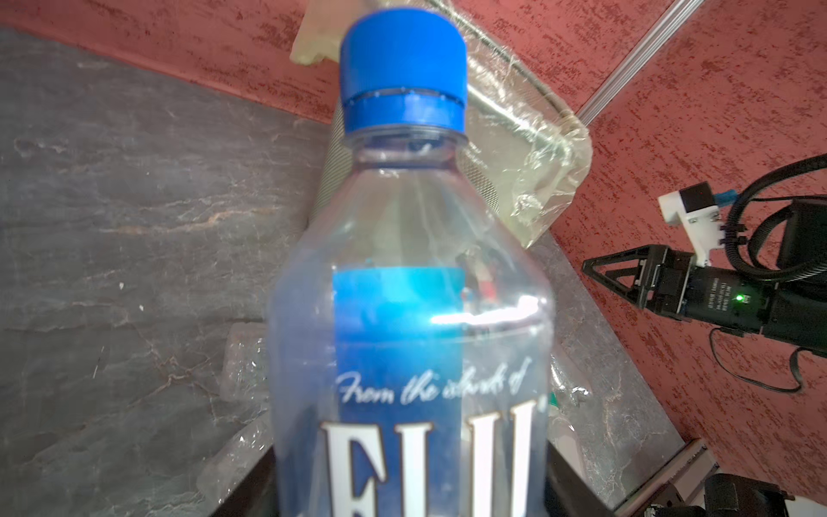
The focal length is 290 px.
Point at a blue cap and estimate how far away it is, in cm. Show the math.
Position in the image: (403, 61)
Edge pixels: (340, 70), (466, 70)
Apparent span = 466 - 340 = 126 px
Real span ≈ 3.1 cm
Distance = focal length * real span / apparent span = 290 * 3.1 / 126 = 7.1 cm
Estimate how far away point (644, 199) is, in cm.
70.5
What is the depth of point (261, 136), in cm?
48.9
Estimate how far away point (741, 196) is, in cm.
29.2
